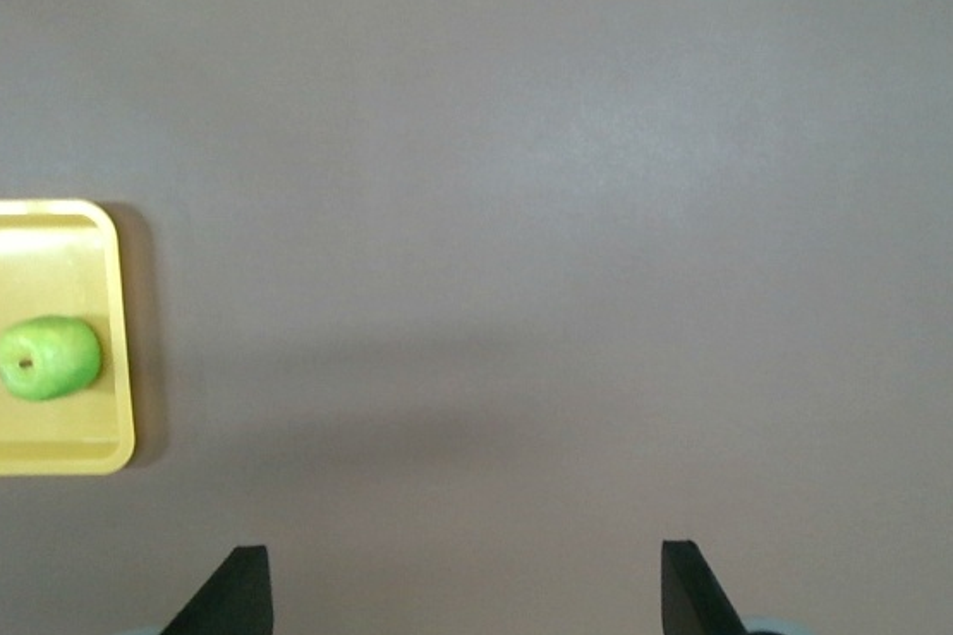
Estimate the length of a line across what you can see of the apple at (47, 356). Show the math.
Physical span ≈ 7.2 cm
Opposite edges: (37, 319), (59, 395)
Apparent span = sqrt((59 - 37)^2 + (395 - 319)^2) = 79 px
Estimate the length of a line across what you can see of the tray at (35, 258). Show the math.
Physical span ≈ 26.9 cm
Opposite edges: (46, 199), (46, 472)
Apparent span = 472 - 199 = 273 px
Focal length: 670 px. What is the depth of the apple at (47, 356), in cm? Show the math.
Distance = focal length * physical span / apparent span = 670 * 7.2 / 79 = 61.1 cm
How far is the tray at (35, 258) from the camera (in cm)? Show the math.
Distance = focal length * physical span / apparent span = 670 * 26.9 / 273 = 66.0 cm
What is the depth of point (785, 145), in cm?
60.6
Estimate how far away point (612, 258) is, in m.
0.626
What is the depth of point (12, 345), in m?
0.590
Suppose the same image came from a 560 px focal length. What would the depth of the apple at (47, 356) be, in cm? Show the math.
Distance = focal length * physical span / apparent span = 560 * 7.2 / 79 = 51.0 cm
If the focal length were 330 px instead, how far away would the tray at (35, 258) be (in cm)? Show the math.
Distance = focal length * physical span / apparent span = 330 * 26.9 / 273 = 32.5 cm
